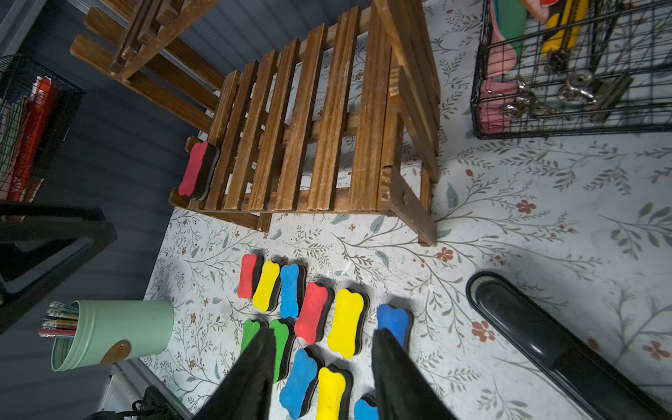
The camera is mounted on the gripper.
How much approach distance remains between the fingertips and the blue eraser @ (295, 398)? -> About 0.103 metres
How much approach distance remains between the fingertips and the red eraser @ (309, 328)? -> About 0.151 metres
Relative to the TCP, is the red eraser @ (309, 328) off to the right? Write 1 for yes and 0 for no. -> 0
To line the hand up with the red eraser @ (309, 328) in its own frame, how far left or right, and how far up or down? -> 0.023 metres to the left and 0.190 metres down
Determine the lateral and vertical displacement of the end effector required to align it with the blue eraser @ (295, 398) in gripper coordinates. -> 0.039 metres to the left and 0.250 metres down
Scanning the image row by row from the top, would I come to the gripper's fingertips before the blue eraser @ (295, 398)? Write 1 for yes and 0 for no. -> 1
